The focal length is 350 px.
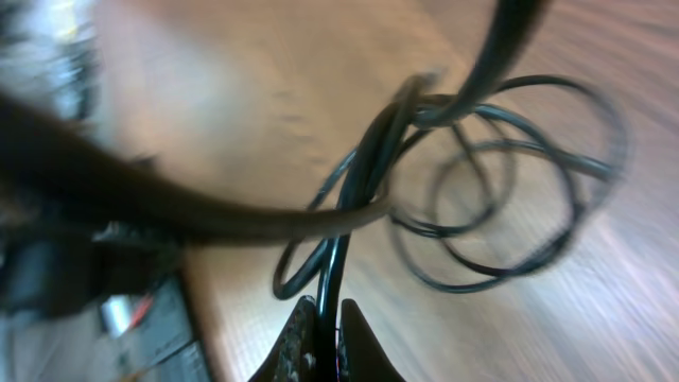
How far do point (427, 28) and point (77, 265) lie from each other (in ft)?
1.229

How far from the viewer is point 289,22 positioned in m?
0.404

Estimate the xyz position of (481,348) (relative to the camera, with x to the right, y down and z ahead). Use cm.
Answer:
(10.9, 12.0, 25.7)

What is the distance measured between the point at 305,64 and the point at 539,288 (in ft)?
1.014

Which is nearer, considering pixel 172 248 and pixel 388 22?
pixel 388 22

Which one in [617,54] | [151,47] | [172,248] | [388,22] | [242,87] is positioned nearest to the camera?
[617,54]

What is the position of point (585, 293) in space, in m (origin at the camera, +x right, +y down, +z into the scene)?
(0.174, 0.073, 0.238)

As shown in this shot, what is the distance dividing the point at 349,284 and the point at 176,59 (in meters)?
0.392

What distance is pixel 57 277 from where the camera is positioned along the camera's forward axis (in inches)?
10.48

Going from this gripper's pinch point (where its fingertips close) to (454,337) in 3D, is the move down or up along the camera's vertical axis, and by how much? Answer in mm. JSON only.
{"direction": "down", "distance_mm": 81}

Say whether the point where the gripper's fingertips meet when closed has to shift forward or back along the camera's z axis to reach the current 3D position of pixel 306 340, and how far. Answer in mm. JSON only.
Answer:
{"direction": "back", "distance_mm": 26}

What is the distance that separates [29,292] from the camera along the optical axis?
9.92 inches

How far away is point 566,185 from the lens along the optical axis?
257mm

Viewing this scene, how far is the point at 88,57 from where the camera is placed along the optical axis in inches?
22.64

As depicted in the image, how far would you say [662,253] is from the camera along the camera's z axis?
0.743ft

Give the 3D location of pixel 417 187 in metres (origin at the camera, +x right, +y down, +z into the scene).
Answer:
(0.071, -0.002, 0.302)

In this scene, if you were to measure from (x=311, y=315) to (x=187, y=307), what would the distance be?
0.335 meters

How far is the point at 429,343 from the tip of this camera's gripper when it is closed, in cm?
21.2

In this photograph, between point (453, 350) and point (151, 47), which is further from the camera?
point (151, 47)

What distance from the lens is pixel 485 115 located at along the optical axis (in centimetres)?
29.1

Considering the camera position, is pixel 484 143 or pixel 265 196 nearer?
pixel 484 143

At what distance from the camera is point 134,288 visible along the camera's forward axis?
350mm

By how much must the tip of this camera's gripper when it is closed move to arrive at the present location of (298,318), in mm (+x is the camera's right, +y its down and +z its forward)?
(-8, -6, -17)

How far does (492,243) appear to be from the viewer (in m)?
0.269

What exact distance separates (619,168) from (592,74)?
76 millimetres

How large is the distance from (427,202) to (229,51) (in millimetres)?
315

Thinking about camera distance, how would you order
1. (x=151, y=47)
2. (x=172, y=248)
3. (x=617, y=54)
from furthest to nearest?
1. (x=151, y=47)
2. (x=172, y=248)
3. (x=617, y=54)
